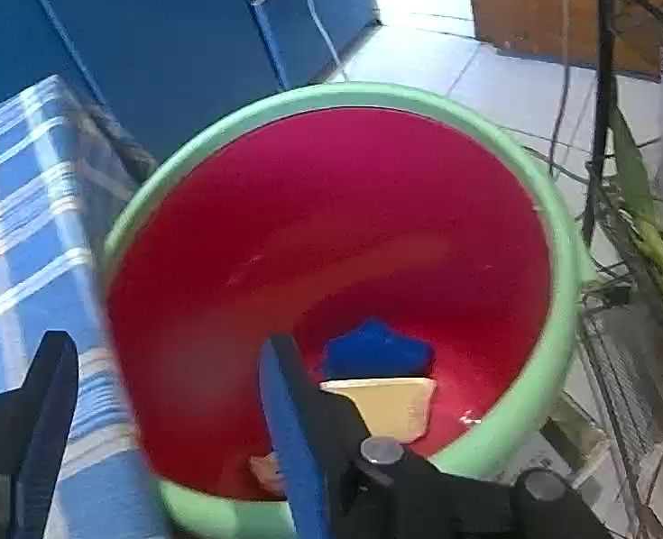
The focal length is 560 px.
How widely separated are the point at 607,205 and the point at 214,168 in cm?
38.6

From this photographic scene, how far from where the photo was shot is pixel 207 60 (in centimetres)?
96.9

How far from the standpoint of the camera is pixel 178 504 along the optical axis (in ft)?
0.58

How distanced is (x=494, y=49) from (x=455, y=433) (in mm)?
1029

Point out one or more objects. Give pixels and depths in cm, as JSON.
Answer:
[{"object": "blue scrap", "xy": [377, 344], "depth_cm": 45.0}]

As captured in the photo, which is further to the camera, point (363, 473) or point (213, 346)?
point (213, 346)

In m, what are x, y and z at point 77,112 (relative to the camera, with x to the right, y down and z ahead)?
(-0.197, -0.124, 0.389)

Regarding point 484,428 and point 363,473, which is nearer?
point 363,473

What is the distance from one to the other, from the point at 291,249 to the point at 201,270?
67 mm

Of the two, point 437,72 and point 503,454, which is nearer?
point 503,454

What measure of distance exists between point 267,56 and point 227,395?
0.88 metres

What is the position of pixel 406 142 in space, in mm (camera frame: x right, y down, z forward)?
(45, -71, 312)

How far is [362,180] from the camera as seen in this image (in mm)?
343

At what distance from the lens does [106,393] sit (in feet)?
0.64

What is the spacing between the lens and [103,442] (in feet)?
0.59

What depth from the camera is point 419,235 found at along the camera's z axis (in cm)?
36.4

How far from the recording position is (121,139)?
467mm

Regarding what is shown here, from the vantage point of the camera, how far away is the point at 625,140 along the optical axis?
47.4cm
